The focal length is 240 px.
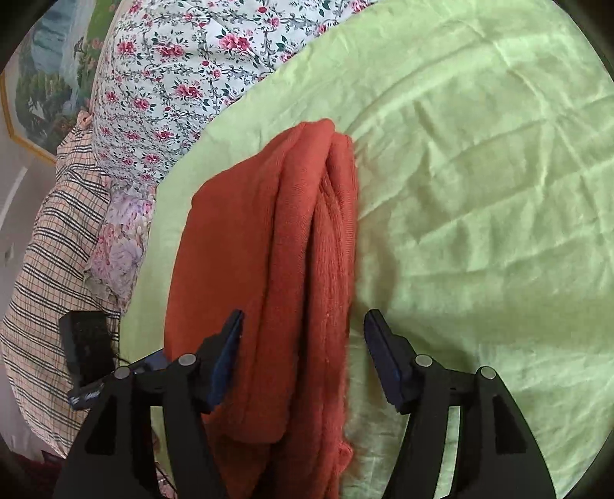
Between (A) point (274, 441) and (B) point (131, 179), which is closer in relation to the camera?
(A) point (274, 441)

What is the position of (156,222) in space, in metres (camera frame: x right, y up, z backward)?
(-0.433, 0.088, -0.590)

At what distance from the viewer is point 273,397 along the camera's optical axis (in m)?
0.088

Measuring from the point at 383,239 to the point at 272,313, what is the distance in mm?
74

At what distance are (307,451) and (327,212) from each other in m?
0.122

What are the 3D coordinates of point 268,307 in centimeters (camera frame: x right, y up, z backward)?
(-1.7, -2.5, -10.6)

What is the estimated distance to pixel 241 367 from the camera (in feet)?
0.306

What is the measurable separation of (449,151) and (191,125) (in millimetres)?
522

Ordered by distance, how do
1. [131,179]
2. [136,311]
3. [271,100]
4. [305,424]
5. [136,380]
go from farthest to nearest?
[131,179]
[136,311]
[271,100]
[305,424]
[136,380]

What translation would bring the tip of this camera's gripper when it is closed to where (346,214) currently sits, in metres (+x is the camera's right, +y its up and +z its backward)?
(0.023, 0.058, -0.003)

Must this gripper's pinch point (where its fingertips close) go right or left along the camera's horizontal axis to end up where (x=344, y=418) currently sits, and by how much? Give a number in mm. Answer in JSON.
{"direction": "right", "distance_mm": 20}

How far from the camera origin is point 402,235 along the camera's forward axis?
12.1cm

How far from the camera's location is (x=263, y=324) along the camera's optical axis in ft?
0.336

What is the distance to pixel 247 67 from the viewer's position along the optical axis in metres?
0.304

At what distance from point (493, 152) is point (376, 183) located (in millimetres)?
81

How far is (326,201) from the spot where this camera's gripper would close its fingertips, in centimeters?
6.6

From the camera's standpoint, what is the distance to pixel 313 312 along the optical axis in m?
0.105

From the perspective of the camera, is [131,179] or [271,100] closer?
[271,100]

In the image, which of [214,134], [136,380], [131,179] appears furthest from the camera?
[131,179]

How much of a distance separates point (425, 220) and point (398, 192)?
0.028 metres

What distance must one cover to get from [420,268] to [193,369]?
0.108m

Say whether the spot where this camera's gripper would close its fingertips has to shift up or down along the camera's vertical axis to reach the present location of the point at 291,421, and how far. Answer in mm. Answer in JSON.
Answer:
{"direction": "down", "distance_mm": 42}

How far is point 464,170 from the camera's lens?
101 mm

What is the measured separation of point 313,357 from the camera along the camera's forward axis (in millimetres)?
98

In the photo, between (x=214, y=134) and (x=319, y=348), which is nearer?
(x=319, y=348)

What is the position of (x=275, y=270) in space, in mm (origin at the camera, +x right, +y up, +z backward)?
(-14, -8, -111)

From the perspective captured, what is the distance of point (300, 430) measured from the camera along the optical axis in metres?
0.085
